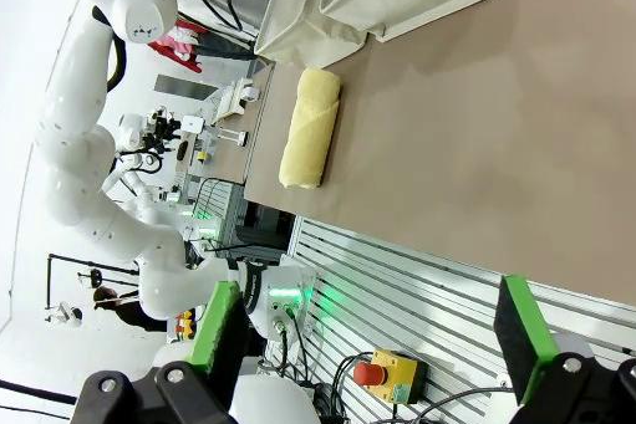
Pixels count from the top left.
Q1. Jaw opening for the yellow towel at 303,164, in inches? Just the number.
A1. 3.0

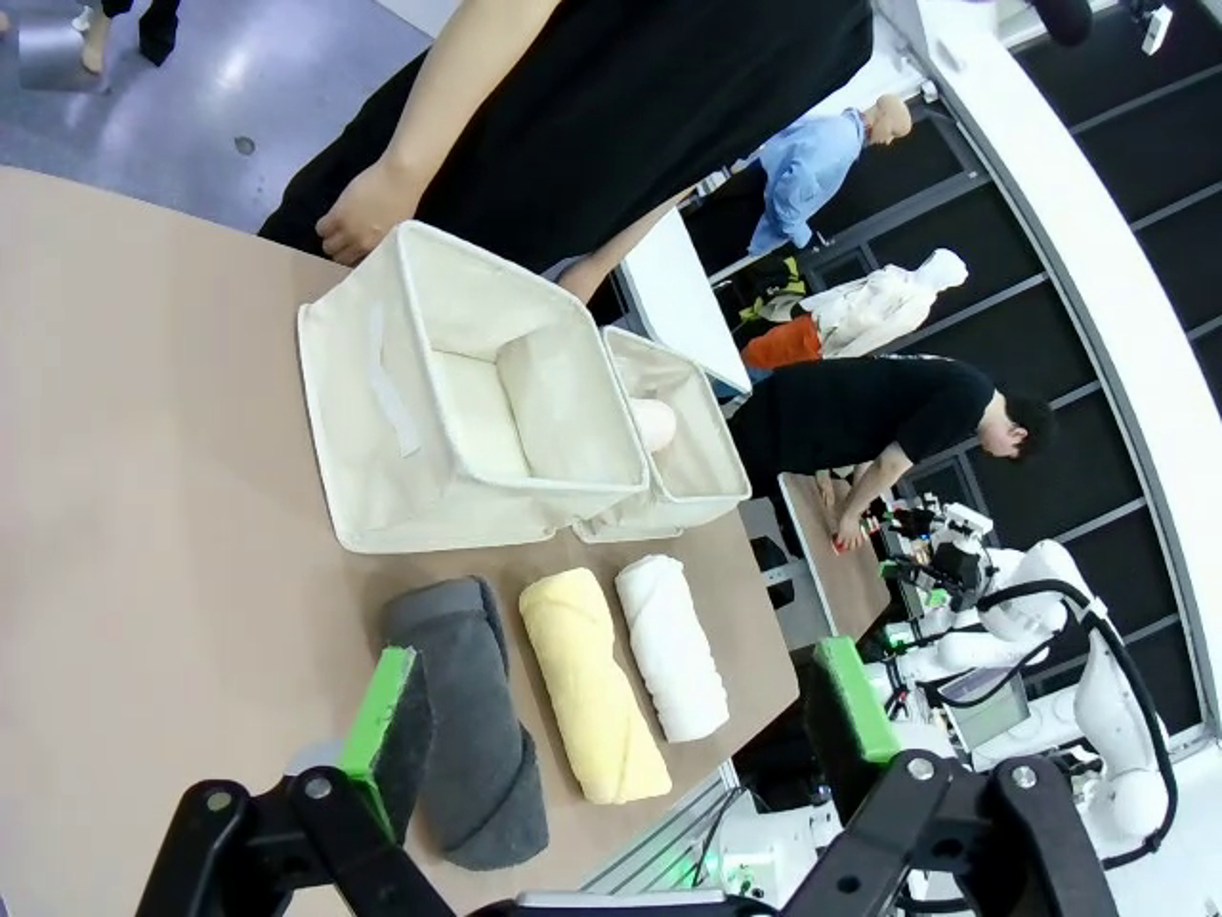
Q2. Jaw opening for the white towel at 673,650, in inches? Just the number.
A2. 3.2

